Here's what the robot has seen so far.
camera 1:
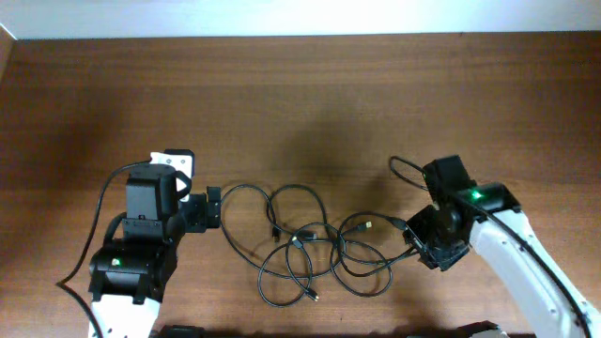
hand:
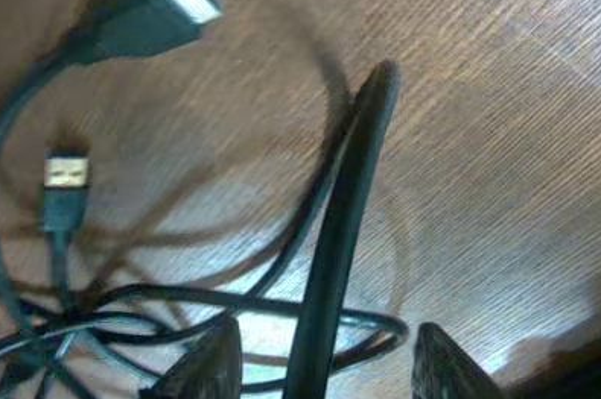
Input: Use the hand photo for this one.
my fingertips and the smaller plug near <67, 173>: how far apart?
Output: Approx. 132mm
